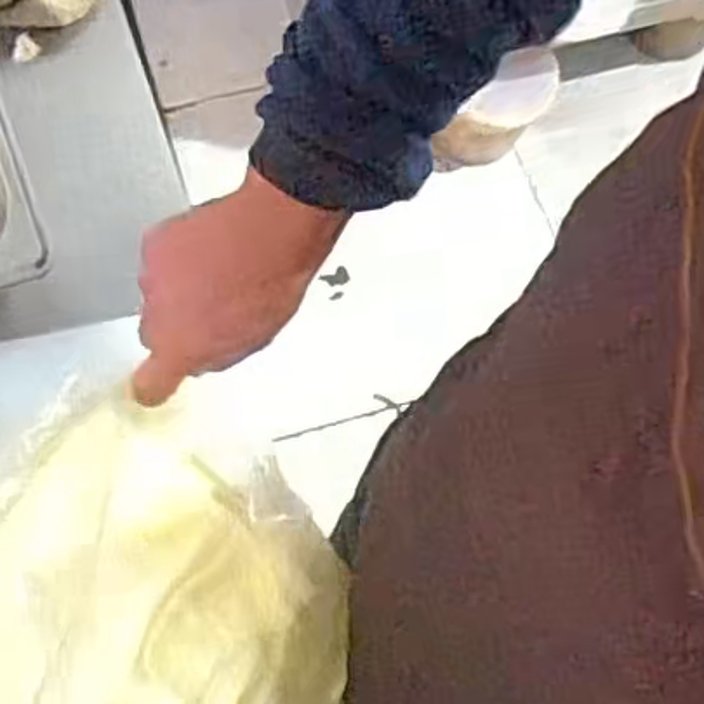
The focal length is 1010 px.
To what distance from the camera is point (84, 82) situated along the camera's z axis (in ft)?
4.366

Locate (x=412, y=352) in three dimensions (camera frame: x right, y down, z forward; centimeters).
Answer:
(8.8, 0.4, 160.2)

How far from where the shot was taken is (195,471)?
1.956 ft

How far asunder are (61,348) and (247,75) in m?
1.104

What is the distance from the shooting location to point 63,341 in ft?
2.119

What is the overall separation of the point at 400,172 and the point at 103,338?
0.240 meters

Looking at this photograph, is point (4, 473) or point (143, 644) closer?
point (143, 644)

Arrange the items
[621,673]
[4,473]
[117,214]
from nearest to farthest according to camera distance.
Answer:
[621,673]
[4,473]
[117,214]

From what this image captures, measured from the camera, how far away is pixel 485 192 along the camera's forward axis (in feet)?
5.270

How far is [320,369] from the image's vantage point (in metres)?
1.561

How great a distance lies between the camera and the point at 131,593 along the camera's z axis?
54.6 centimetres

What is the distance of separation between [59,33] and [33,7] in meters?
0.029

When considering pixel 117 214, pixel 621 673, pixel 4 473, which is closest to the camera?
pixel 621 673

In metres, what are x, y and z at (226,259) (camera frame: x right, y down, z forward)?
(-0.068, -0.048, 0.542)

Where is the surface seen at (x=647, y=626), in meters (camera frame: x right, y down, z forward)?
(0.144, 0.137, 0.514)

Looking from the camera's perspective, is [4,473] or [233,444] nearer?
[4,473]

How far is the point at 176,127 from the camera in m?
1.638

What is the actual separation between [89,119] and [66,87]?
4.9 centimetres

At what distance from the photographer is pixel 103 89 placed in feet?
4.409

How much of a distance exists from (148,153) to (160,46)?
317mm

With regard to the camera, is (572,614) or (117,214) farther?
(117,214)

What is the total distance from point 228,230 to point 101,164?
90.2 cm

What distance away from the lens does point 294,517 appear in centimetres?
58.6
